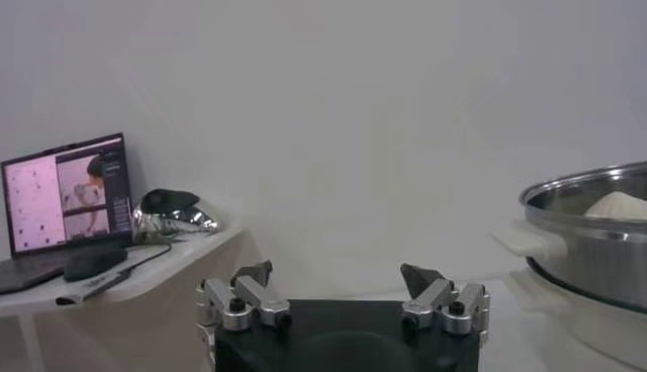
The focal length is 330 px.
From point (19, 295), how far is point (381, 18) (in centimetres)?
77.9

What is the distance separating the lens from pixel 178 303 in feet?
2.708

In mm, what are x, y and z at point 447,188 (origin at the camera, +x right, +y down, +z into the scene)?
(250, 2, 678)

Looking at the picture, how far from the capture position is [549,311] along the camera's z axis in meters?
0.321

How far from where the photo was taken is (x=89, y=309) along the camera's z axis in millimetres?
882

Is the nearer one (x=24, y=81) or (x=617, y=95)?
(x=617, y=95)

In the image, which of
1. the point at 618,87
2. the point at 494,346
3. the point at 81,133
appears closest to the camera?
the point at 494,346

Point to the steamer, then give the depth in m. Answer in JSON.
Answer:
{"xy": [595, 222], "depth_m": 0.271}

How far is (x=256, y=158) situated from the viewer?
29.36 inches

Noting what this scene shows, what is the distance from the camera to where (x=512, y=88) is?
24.91 inches

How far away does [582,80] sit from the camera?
606 mm

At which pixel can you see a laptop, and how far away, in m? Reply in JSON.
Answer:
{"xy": [65, 191], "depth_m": 0.811}

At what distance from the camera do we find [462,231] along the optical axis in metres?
0.683

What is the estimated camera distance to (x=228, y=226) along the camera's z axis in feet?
2.481

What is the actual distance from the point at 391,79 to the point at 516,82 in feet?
0.770

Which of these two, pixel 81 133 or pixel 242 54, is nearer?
pixel 242 54

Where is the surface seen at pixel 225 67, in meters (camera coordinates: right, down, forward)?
(-0.220, -0.266, 0.735)

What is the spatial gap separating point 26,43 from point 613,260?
120.0 centimetres

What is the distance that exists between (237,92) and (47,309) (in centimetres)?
50.9
